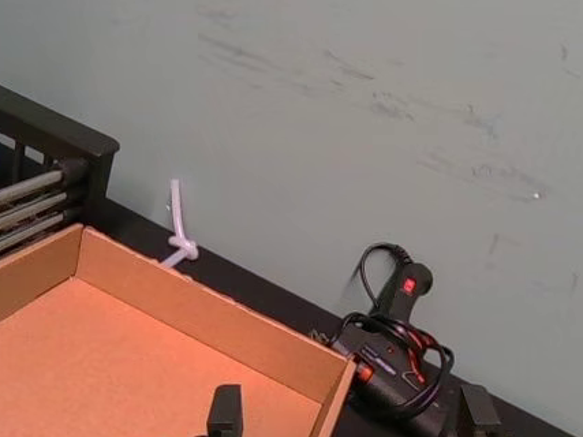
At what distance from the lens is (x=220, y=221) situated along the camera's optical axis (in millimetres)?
453

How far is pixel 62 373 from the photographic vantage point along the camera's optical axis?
0.977ft

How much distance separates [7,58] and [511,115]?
1.386ft

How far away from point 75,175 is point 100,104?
146mm

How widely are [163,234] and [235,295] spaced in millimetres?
90

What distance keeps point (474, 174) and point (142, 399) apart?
0.254 metres

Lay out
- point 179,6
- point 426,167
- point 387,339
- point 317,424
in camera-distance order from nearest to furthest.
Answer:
point 317,424
point 387,339
point 426,167
point 179,6

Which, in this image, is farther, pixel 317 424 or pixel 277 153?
pixel 277 153

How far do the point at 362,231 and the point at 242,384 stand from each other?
0.147 meters

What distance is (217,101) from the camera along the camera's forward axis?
0.423 metres

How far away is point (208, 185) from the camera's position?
44.8 cm

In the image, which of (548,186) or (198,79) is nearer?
(548,186)

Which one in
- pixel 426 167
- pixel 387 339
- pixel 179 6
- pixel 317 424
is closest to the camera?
pixel 317 424

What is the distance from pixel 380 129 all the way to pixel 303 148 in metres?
0.061

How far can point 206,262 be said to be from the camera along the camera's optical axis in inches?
17.29

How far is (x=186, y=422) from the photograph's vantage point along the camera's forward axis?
0.960 feet

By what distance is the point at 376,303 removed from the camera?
39.0 centimetres

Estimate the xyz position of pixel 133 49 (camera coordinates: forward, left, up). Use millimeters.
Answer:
(439, 124, 133)

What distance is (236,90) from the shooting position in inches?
16.29

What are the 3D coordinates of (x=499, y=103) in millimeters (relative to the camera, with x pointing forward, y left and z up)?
(345, -136, 76)

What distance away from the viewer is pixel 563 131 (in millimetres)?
334

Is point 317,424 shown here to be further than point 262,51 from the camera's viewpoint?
No

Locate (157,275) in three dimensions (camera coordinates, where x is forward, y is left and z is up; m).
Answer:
(0.349, 0.085, -0.036)
